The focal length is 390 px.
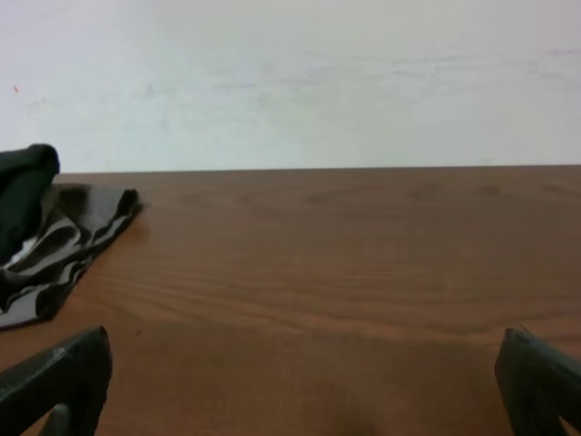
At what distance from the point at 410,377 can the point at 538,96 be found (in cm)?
42.5

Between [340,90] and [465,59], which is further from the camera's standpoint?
[340,90]

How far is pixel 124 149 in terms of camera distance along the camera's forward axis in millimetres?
721

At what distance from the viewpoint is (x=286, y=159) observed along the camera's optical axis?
0.65 metres

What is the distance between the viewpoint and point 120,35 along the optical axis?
612 millimetres

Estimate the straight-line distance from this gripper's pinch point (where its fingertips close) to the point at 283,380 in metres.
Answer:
0.22

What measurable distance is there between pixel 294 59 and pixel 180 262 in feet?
1.06

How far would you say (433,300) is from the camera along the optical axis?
1.132 ft

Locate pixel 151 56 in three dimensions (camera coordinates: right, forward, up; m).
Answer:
(-0.216, 0.615, 0.252)

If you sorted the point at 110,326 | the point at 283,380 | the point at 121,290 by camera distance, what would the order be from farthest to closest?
1. the point at 121,290
2. the point at 110,326
3. the point at 283,380

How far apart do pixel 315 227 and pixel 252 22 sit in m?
0.30

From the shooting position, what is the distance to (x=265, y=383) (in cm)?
29.6

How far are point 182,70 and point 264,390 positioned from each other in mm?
505

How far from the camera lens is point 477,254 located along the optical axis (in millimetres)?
392

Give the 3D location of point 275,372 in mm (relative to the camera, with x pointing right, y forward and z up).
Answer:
(-12, 304, -119)

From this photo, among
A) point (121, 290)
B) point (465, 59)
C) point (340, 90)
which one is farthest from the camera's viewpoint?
point (340, 90)

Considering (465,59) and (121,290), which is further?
(465,59)

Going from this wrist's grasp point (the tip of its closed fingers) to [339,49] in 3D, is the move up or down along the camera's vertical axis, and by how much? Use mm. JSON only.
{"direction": "up", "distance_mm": 267}

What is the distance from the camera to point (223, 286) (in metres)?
0.41

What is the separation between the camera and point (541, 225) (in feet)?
1.38

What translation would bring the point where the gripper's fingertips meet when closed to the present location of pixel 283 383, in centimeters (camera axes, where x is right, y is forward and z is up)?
(-0.8, 19.9, -8.9)

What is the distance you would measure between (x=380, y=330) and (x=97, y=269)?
0.33 metres

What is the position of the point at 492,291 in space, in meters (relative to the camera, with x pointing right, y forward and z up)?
(0.181, 0.345, -0.066)

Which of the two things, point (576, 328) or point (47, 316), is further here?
point (47, 316)

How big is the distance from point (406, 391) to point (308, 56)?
17.81 inches

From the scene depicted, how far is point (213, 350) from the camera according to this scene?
0.33m

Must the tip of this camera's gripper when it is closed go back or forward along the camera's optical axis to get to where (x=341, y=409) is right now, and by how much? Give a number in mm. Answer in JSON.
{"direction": "forward", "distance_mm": 174}
